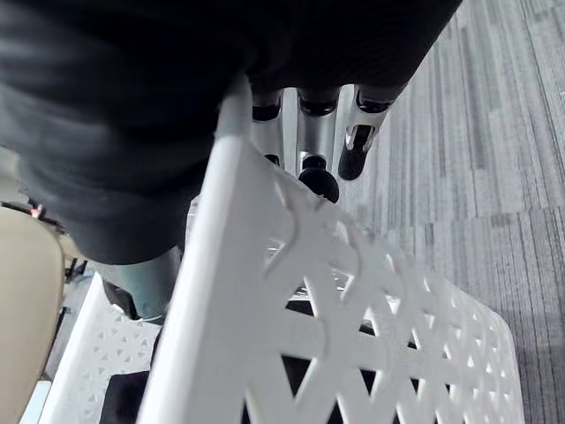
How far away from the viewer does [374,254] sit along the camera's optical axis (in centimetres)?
9.7

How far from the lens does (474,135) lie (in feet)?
1.855

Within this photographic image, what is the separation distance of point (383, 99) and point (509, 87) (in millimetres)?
665

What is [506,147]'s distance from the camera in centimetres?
51.5

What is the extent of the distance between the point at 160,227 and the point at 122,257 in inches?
0.58

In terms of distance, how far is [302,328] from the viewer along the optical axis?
6.3 centimetres

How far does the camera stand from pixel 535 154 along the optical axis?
0.474 meters

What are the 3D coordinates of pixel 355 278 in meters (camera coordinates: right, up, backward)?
(0.025, -0.018, -0.083)

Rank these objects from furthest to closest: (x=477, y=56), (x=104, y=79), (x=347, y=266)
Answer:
1. (x=477, y=56)
2. (x=347, y=266)
3. (x=104, y=79)

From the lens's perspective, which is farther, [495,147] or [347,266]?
[495,147]

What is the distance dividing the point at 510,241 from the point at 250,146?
57.7 centimetres

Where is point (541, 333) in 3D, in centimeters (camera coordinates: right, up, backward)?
(40.3, -17.0, -39.7)

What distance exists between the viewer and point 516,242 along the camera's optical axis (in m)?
0.454

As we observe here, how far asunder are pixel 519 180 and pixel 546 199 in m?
0.055

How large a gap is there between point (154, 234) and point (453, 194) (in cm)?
63.4

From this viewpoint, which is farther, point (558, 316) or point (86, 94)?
point (558, 316)

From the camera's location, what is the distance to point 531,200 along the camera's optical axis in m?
0.455

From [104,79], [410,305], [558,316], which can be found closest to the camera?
[104,79]

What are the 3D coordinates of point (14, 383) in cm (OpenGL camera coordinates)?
(-33.4, -20.9, -33.6)

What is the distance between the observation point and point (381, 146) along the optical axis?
73.6cm

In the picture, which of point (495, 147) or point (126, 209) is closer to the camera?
point (126, 209)

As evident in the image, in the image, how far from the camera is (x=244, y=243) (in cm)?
5.6
